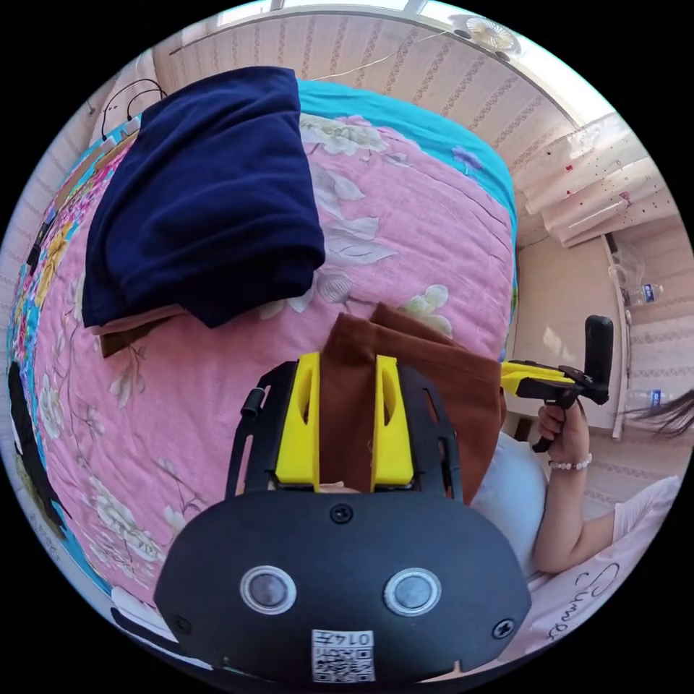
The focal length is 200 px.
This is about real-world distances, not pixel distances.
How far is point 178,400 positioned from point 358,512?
225mm

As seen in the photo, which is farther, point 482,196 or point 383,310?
point 482,196

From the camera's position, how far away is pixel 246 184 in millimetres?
105

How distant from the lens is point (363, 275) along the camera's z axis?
0.21m

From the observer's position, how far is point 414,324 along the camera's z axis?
202 millimetres

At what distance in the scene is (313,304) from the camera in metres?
0.20

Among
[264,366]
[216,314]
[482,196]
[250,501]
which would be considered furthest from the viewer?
[482,196]

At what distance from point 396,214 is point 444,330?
162 millimetres

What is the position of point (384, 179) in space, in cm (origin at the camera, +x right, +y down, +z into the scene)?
(5.0, -25.2, 22.7)

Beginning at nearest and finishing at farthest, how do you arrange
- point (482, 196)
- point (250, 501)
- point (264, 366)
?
point (250, 501)
point (264, 366)
point (482, 196)

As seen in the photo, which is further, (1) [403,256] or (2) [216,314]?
(1) [403,256]

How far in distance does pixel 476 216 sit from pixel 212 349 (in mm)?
420

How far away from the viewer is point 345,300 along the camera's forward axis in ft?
0.68

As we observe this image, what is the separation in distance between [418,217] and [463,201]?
11.8cm

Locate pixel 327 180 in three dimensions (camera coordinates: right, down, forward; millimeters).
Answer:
(-31, -230, 210)

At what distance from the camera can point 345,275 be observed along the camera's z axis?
0.675 feet

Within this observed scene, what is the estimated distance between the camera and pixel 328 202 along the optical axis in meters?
0.21

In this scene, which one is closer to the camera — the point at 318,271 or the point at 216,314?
the point at 216,314

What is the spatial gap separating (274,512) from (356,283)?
0.20m

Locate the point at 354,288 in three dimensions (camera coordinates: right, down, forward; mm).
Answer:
(4, -70, 207)

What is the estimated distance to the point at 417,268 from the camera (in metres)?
0.22

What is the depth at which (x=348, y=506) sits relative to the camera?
0.05m
